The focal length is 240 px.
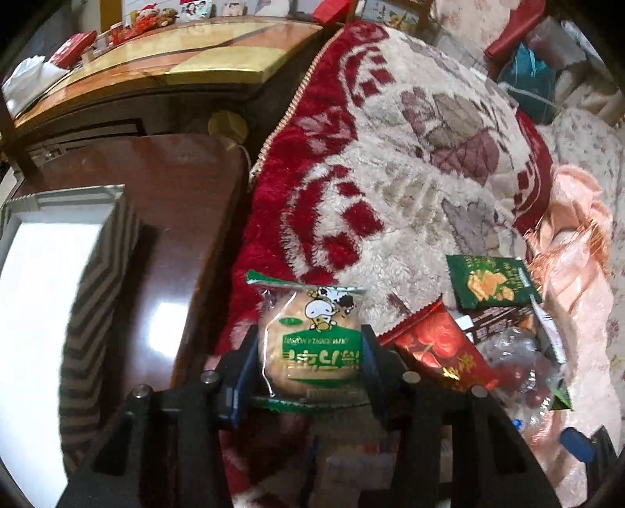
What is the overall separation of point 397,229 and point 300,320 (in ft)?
0.376

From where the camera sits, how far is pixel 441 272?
16.8 centimetres

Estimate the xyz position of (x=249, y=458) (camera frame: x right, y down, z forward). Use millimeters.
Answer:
(-33, 105, 99)

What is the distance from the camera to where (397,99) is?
0.233 m

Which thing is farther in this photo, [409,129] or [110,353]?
[409,129]

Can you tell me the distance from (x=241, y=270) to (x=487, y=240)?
0.822 ft

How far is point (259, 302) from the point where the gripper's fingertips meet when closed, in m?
0.036

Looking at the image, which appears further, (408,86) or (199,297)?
(408,86)

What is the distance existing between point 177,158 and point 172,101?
0.920 ft

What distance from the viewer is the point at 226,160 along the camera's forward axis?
167 mm

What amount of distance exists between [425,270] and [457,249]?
5.3 cm

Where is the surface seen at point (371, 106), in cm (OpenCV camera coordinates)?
(7.8, -20.4, 24.2)

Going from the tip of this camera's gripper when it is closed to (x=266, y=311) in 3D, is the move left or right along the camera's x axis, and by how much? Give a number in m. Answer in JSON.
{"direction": "left", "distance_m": 0.019}

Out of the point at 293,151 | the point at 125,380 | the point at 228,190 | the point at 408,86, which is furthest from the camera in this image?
the point at 408,86

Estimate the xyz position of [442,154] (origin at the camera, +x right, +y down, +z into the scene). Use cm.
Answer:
(18.0, -15.4, 26.1)

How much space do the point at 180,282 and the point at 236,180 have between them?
0.084m

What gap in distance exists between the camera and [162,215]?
0.137 m

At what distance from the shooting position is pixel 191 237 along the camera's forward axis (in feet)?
0.442

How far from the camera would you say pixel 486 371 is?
0.099 m

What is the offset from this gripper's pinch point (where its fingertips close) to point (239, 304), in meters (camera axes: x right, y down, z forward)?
(-0.043, -0.013, 0.012)

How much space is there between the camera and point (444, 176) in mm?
221

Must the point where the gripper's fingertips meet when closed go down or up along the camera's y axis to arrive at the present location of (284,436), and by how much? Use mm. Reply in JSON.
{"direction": "down", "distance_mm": 52}

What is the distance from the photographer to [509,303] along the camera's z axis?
14.1cm

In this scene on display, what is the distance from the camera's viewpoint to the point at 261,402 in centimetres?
9.2

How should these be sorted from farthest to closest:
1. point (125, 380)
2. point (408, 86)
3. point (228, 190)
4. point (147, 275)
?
point (408, 86)
point (228, 190)
point (147, 275)
point (125, 380)

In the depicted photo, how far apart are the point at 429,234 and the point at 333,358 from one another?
0.140m

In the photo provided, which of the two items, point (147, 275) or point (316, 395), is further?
point (147, 275)
